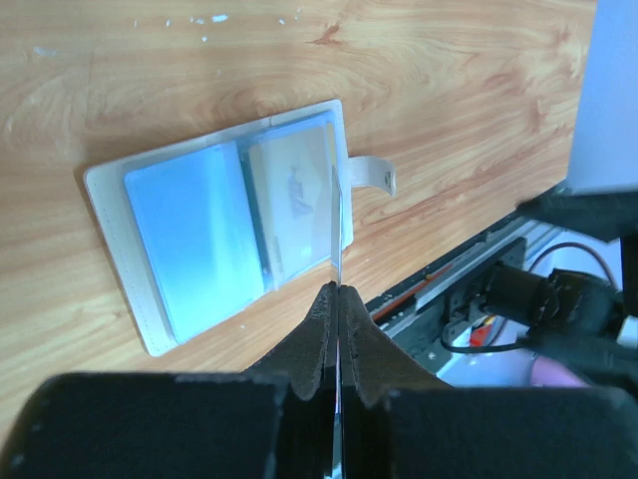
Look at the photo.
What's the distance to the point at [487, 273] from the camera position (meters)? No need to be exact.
0.50 meters.
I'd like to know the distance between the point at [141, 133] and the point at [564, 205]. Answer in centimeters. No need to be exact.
Approximately 18 centimeters.
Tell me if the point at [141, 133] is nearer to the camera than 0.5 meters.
yes
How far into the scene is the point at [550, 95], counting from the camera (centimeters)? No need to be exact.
Close to 52 centimeters.
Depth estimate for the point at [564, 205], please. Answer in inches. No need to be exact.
The point at [564, 205] sits about 6 inches away.
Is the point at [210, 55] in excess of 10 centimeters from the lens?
yes
